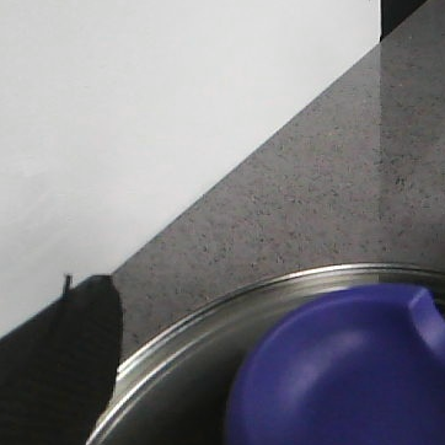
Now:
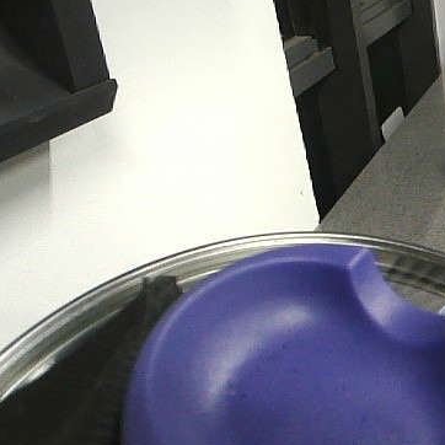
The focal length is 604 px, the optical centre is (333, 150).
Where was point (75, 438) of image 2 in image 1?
on the gripper
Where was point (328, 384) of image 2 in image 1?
moved
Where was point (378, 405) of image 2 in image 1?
moved
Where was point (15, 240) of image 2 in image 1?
out of view
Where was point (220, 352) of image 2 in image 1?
moved
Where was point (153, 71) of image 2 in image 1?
out of view
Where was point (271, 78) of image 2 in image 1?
out of view
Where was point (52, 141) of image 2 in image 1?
out of view
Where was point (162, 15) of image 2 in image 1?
out of view
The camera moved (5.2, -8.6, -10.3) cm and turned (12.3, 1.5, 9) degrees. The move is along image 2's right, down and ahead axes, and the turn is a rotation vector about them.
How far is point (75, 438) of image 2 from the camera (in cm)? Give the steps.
In image 1: it moves with the camera, so can't triangulate
Estimated depth: about 7.1 cm
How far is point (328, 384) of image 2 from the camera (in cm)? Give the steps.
In image 1: it moved, so can't triangulate
Estimated depth: about 9.0 cm
